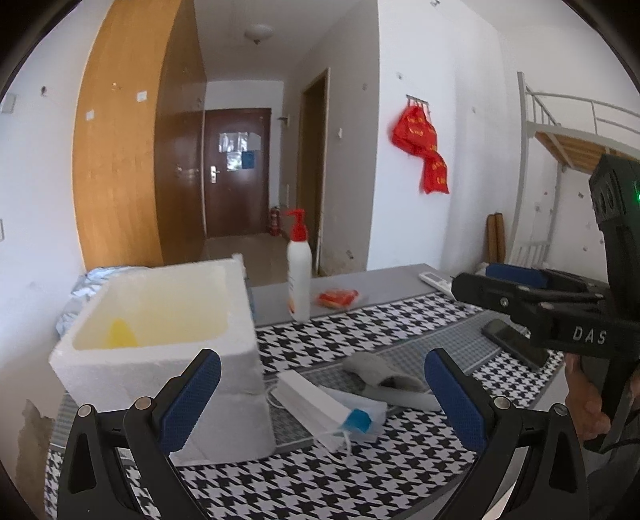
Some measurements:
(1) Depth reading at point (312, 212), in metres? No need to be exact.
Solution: 2.9 metres
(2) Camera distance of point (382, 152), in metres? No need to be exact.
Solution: 1.3 metres
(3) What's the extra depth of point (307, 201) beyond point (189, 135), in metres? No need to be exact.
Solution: 0.9 metres
